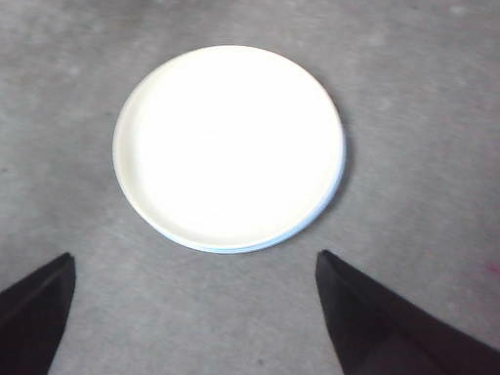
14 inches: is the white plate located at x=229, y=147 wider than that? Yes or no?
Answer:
No
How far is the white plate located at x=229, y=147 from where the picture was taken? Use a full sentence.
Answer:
From the look of it, the white plate located at x=229, y=147 is 16.7 inches from the camera.
